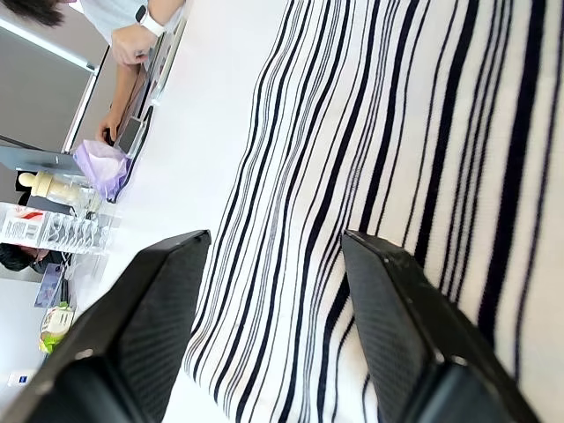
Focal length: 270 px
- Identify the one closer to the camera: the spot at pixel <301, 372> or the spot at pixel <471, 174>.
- Pretty sure it's the spot at pixel <471, 174>.
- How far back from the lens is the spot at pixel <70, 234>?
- Somewhere near 48.8 centimeters.
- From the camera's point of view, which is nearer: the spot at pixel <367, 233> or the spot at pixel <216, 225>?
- The spot at pixel <367, 233> is closer to the camera.
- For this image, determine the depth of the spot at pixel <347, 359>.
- Estimated at 9.2 centimeters.
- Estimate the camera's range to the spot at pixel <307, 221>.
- Roughly 12.4 centimeters from the viewpoint.
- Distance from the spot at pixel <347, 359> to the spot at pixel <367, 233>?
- About 4.4 centimeters.
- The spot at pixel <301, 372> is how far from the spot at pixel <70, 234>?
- Roughly 55.4 centimeters.
